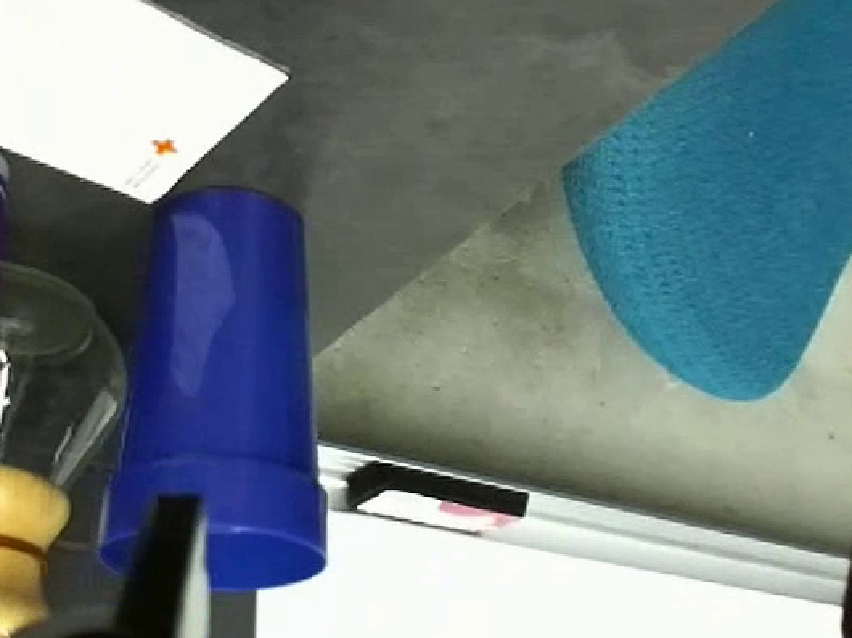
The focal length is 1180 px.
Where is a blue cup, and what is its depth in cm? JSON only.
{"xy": [222, 444], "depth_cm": 42.9}
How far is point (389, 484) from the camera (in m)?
0.85
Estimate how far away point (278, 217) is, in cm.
48.6
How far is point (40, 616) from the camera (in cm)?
49.5
